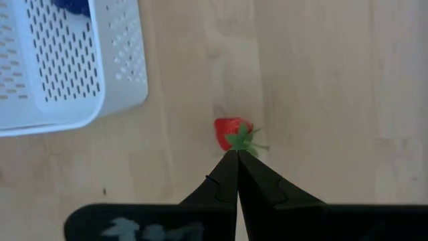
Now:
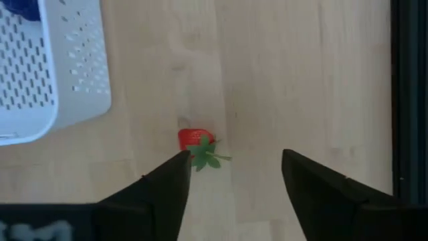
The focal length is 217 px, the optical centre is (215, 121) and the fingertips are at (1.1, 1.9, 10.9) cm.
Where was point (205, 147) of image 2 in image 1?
[243, 136]
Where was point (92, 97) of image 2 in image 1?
[132, 86]
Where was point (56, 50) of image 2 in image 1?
[102, 37]
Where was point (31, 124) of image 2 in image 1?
[76, 113]
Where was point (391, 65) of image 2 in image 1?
out of view
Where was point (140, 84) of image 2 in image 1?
[176, 73]
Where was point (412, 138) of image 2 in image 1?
out of view
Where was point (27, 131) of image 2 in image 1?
[72, 120]
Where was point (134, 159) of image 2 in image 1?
[170, 149]
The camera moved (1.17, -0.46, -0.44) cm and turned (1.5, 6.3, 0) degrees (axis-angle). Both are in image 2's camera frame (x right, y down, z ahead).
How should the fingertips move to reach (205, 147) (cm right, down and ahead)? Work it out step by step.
In image 1: (243, 136)
Lens distortion: small
With the camera's turn undone = (243, 136) rotated by (-1.5, -6.3, 0) degrees = (219, 142)
Shift in x = 219 − 205 = 14 px
Pixels from centre = 219 − 215 = 4 px
Depth = (focal length × move right − pixels from centre × move ahead) ÷ shift = (217 × 1.17 − 4 × (-0.44)) ÷ 14 = (253.89 − (-1.76)) ÷ 14 = 255.65 ÷ 14 = 18.3 cm
Right of the camera = (x − centre x) × depth ÷ focal length = (205 − 215) × 18.3 ÷ 217 = -0.8 cm
Down from the camera = (y − centre y) × depth ÷ focal length = (147 − 121) × 18.3 ÷ 217 = 2.2 cm
From the fingertips = (right, down, depth) − fingertips = (-0.8, 2.2, 18.3) − (1.1, 1.9, 10.9) = (-1.9, 0.3, 7.4) cm
Would closing now pinch that exact spot? no
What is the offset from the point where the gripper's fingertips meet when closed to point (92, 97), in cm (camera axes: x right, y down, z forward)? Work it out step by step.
In image 1: (132, 86)
Lens distortion: small
With the camera's turn undone = (132, 86) rotated by (-1.5, -6.3, 0) degrees = (104, 90)
Shift in x = 104 − 92 = 12 px
Pixels from centre = 104 − 215 = -111 px
Depth = (focal length × move right − pixels from centre × move ahead) ÷ shift = (217 × 1.17 − (-111) × (-0.44)) ÷ 12 = (253.89 − 48.84) ÷ 12 = 205.05 ÷ 12 = 17.1 cm
Right of the camera = (x − centre x) × depth ÷ focal length = (92 − 215) × 17.1 ÷ 217 = -9.7 cm
Down from the camera = (y − centre y) × depth ÷ focal length = (97 − 121) × 17.1 ÷ 217 = -1.9 cm
From the fingertips = (right, down, depth) − fingertips = (-9.7, -1.9, 17.1) − (1.1, 1.9, 10.9) = (-10.8, -3.8, 6.2) cm
Would closing now pinch that exact spot? no
